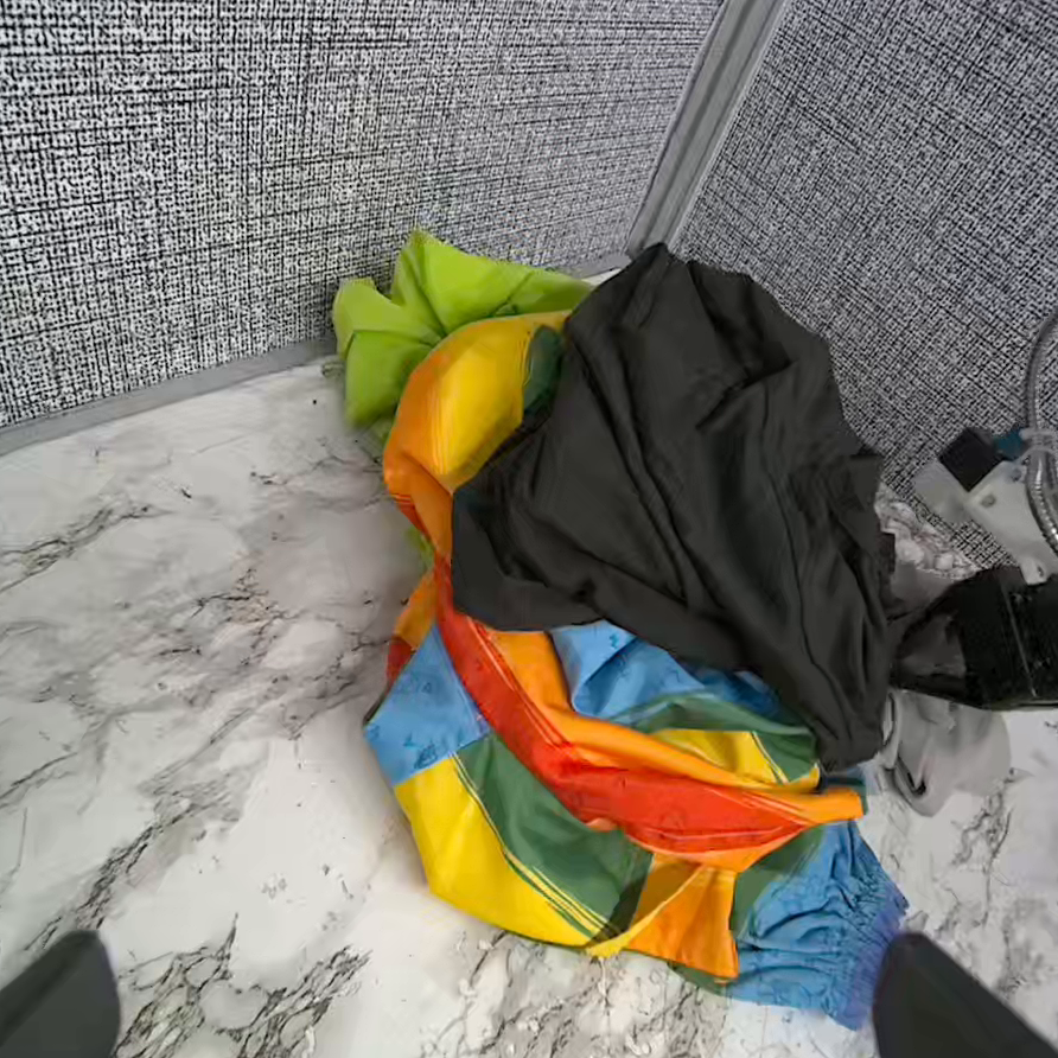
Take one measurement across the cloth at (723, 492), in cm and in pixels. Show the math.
Physical size ~ 16.6 cm
Edges: (658, 646), (797, 323)
Size in pixels = sqrt((797 - 658)**2 + (646 - 323)**2) = 352 px
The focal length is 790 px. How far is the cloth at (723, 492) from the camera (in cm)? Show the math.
Depth = focal length * physical size / size in pixels = 790 * 16.6 / 352 = 37.3 cm
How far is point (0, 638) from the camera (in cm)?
37.9
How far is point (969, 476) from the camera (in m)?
0.451
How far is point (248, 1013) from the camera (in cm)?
31.8
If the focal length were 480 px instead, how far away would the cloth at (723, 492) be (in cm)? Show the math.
Depth = focal length * physical size / size in pixels = 480 * 16.6 / 352 = 22.6 cm
